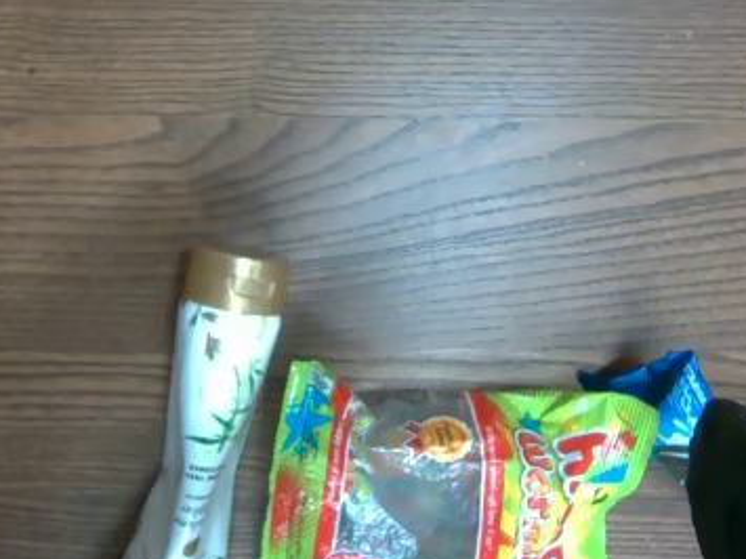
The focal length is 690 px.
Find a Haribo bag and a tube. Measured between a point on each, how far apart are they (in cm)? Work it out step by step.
Haribo bag: pixel (448, 480), depth ~ 30.6 cm
Tube: pixel (232, 280), depth ~ 30.3 cm
Offset in the image plane ~ 13.2 cm
Depth offset = 30.6 - 30.3 = 0.3 cm
Distance = sqrt(offset in the image plane**2 + depth offset**2) = sqrt(13.2**2 + 0.3**2) = 13.2 cm
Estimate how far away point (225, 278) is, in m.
0.304
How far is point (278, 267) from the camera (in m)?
0.315
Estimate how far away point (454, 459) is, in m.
0.305
